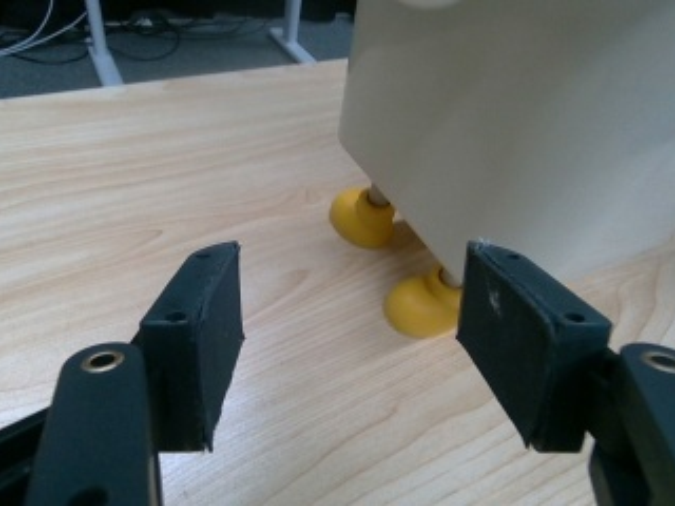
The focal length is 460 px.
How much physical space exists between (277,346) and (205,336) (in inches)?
6.55

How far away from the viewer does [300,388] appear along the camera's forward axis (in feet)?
0.733

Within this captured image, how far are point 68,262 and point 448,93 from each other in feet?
0.699

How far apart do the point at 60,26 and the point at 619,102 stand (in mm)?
1964

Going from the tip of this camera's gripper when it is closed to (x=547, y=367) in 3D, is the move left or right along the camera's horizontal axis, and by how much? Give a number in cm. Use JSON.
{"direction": "right", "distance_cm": 3.1}

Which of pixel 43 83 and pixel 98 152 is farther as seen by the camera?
pixel 43 83

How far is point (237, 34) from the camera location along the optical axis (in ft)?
6.270

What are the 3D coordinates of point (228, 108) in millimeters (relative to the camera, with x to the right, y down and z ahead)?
(-91, -120, 375)

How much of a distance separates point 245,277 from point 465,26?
6.67 inches

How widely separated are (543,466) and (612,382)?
18.1 cm

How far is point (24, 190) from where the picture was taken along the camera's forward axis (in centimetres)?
27.1

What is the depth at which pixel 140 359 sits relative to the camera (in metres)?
0.066

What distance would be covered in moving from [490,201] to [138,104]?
0.986 ft

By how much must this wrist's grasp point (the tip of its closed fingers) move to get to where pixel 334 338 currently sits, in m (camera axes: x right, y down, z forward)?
(-0.004, 0.038, 0.133)

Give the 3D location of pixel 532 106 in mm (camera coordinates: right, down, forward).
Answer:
(59, -45, 144)

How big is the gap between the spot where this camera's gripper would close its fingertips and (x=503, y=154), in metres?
0.080

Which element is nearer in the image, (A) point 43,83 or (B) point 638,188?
(B) point 638,188

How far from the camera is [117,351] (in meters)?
0.068

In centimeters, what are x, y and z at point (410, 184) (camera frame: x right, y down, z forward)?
(3.1, -3.0, 20.3)

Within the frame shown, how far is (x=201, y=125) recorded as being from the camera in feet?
1.154

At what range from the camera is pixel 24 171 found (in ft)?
0.925

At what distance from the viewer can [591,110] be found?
13.6 centimetres

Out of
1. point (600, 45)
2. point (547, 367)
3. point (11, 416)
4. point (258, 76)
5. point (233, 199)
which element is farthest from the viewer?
point (258, 76)

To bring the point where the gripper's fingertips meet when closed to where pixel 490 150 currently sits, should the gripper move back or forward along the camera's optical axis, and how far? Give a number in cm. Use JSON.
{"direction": "forward", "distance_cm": 4.8}

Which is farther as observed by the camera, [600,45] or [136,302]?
[136,302]

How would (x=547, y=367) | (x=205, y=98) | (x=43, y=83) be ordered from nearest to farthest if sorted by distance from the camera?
(x=547, y=367) → (x=205, y=98) → (x=43, y=83)

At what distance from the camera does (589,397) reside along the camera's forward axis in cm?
7.4
